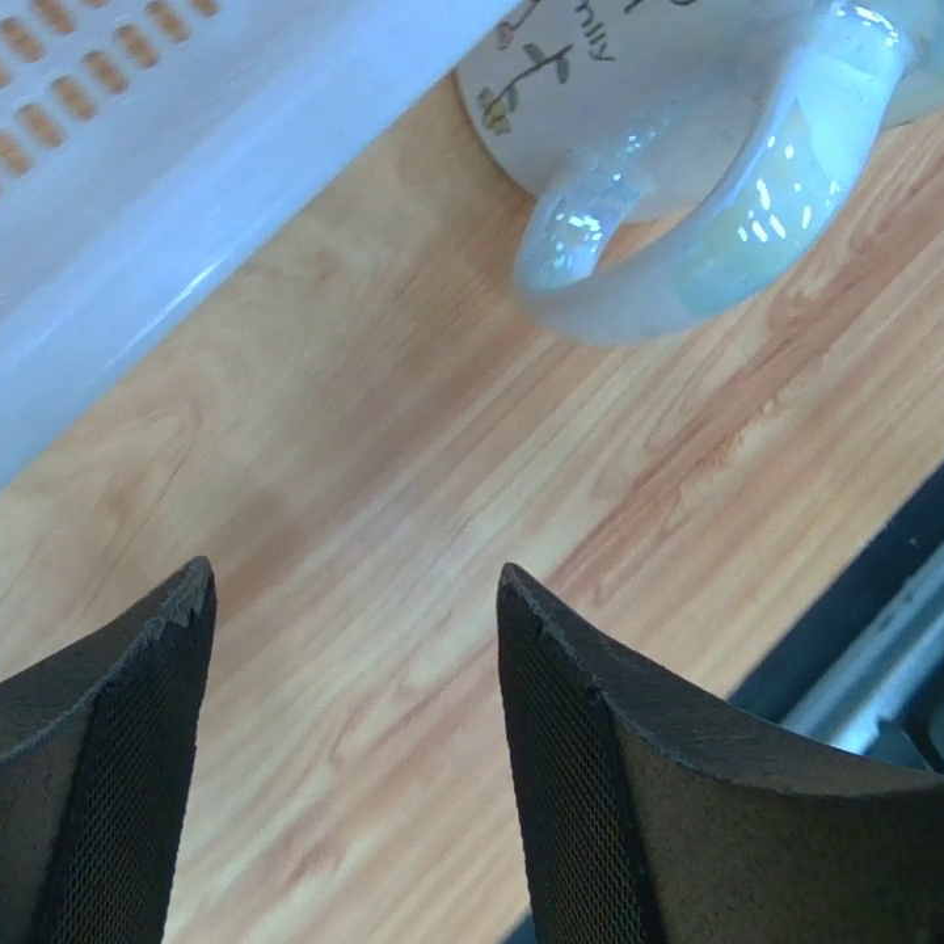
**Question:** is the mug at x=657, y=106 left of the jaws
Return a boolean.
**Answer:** false

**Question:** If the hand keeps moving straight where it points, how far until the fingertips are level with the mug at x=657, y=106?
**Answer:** 2.9 inches

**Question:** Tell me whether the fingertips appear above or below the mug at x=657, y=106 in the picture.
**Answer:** below

